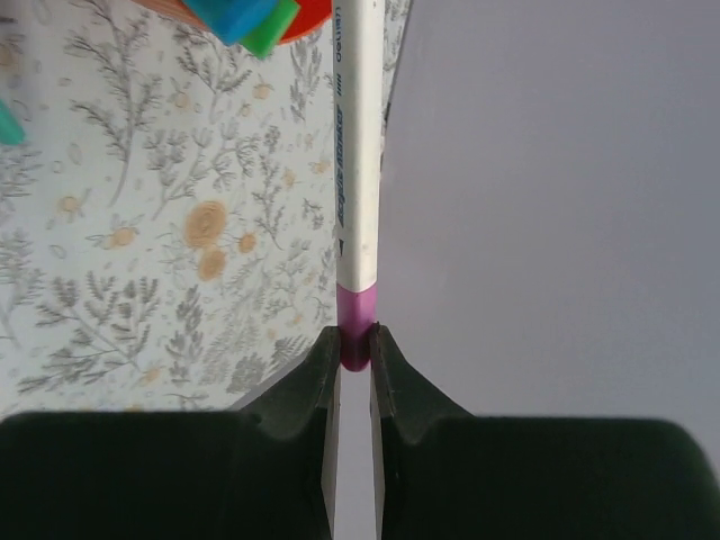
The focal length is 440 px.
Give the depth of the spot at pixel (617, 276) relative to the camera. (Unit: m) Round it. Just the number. 0.44
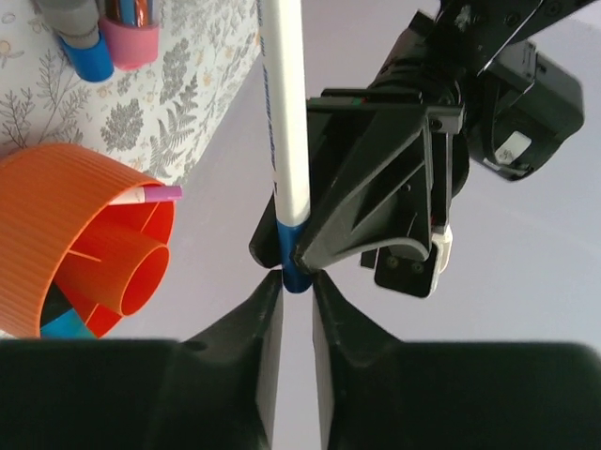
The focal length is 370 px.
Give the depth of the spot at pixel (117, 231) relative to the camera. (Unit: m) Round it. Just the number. 0.28
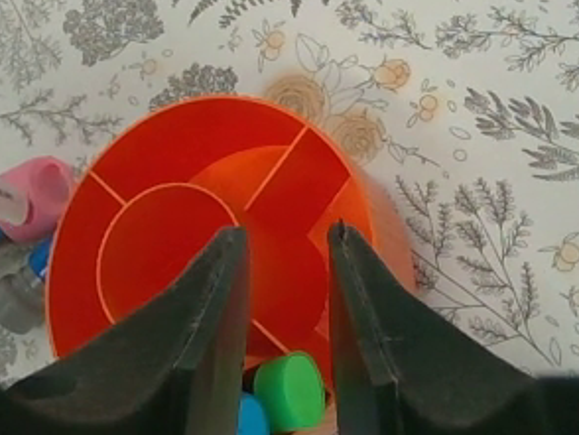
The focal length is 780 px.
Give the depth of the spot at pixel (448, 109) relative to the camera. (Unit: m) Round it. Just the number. 0.39
